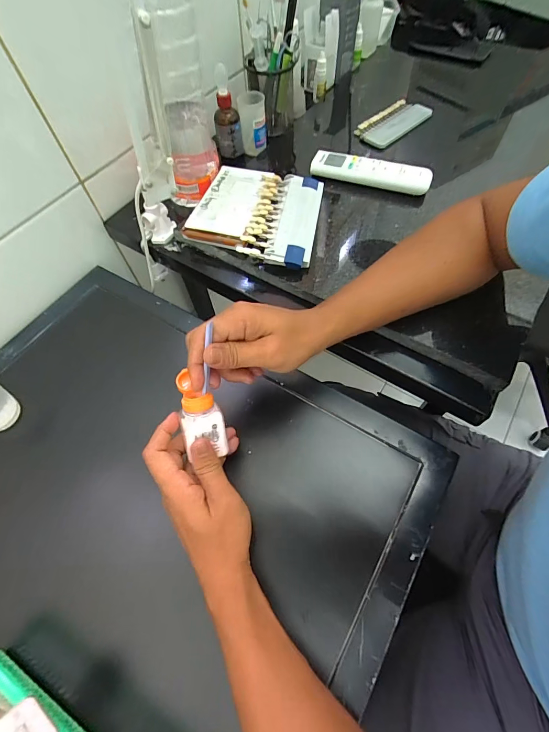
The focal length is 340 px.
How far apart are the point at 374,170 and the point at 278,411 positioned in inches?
18.89

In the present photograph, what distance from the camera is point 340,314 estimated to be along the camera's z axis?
33.9 centimetres

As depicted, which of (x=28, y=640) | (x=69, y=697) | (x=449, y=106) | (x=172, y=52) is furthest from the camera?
(x=449, y=106)

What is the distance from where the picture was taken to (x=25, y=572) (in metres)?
0.431

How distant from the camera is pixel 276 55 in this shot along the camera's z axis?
0.533 metres

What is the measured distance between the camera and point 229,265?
1.589 ft

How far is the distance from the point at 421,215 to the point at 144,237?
40.2 centimetres

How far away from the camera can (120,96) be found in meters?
0.485

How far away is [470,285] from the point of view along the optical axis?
38.4 centimetres

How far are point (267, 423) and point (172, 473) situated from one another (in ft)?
1.401

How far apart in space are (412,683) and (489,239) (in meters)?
0.524

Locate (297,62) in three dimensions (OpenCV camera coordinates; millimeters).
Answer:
(38, -502, 557)

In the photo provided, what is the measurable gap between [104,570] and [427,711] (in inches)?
16.98

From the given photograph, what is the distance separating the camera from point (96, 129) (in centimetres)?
53.9

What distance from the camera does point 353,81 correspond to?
79.5 centimetres

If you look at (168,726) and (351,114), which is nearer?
(168,726)

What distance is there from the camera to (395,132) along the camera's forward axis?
587 mm

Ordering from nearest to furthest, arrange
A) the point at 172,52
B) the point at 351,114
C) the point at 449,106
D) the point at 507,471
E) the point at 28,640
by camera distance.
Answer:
the point at 28,640
the point at 172,52
the point at 507,471
the point at 351,114
the point at 449,106

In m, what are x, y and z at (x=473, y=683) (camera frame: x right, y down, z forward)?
(0.231, 0.369, 0.391)

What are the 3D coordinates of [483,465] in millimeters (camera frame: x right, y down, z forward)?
(309, 147, 498)

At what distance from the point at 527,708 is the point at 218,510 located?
41.2 centimetres

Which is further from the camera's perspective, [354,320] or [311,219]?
[311,219]

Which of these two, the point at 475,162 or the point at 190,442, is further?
the point at 475,162
